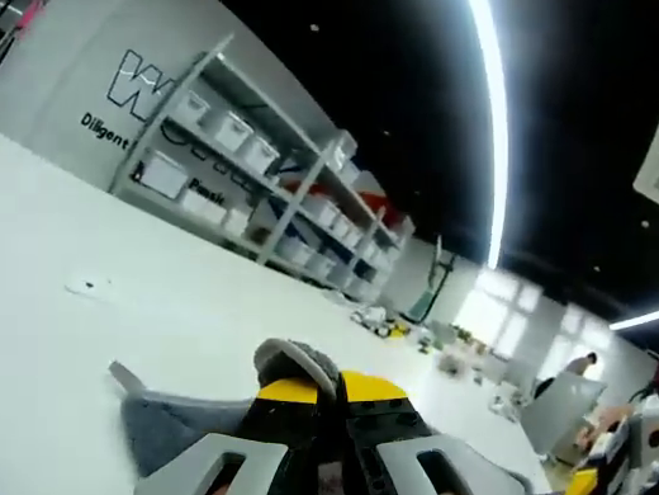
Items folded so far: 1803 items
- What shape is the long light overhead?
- It is a long, thin strip that looks slightly curved.
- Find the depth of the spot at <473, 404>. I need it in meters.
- Approximately 0.61 m.
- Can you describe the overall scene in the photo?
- The view is tilted and looks along a long white tabletop, with a gripper with black and yellow tips at the bottom holding something grey. Shelves of containers stand against a wall with lettering on it. Farther back there are cluttered items on the table, bright windows and a person.
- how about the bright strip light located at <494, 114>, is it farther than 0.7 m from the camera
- Yes.
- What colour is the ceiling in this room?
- The ceiling is black.
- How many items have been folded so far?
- So far, 1803 items have been folded.
